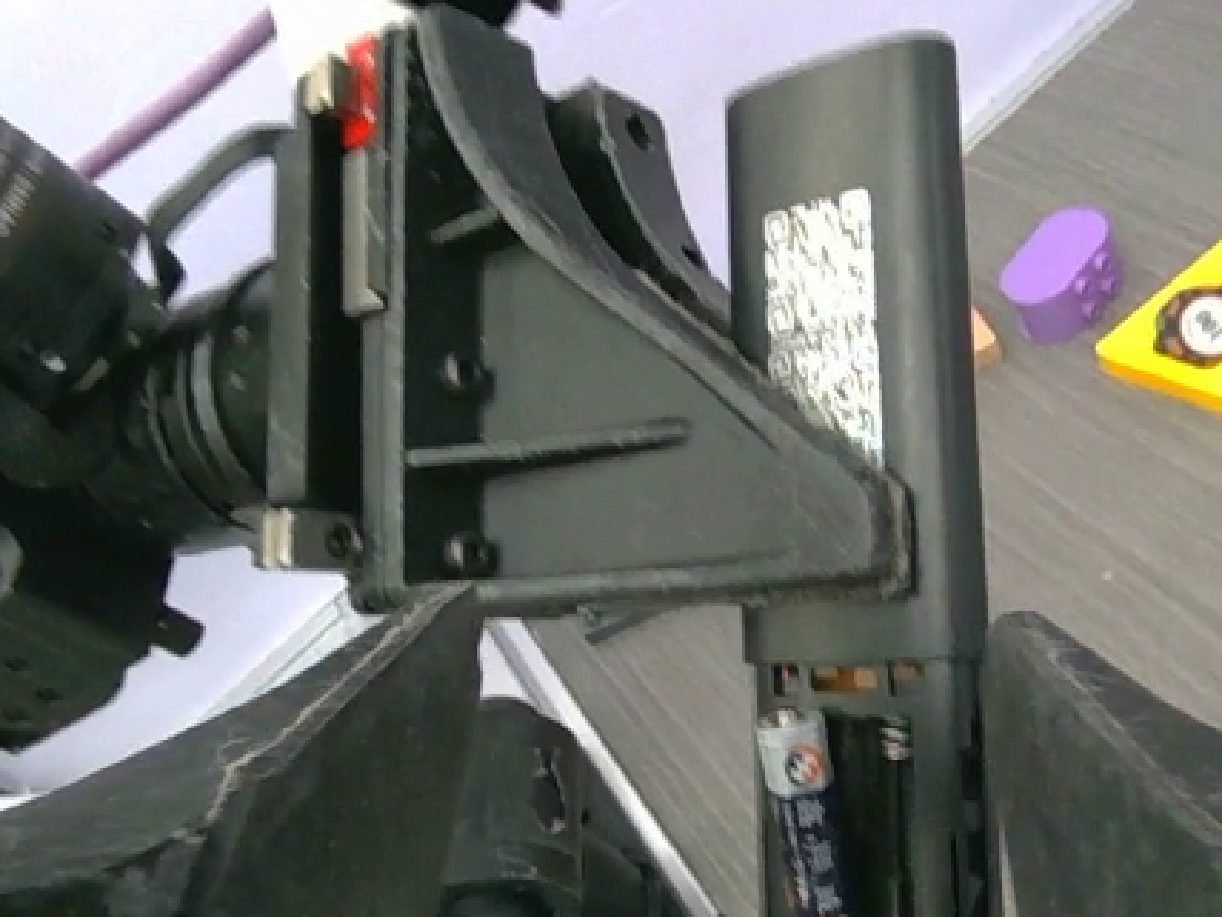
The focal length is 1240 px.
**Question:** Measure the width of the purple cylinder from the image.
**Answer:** Approximately 0.061 m.

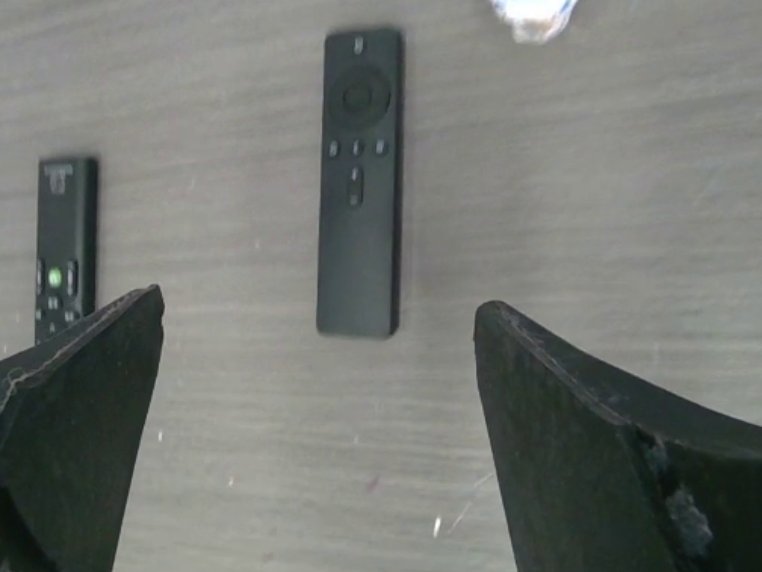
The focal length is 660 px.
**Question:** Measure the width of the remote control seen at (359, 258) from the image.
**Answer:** Approximately 0.040 m.

